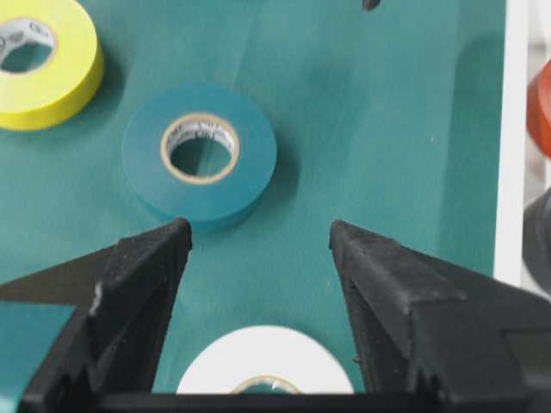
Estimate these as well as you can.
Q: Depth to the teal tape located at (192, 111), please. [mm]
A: 267 millimeters
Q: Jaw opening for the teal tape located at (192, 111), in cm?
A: 7.1 centimeters
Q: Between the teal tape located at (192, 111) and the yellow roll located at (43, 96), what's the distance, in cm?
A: 7.0 centimeters
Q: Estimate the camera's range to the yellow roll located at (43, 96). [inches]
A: 10.4 inches
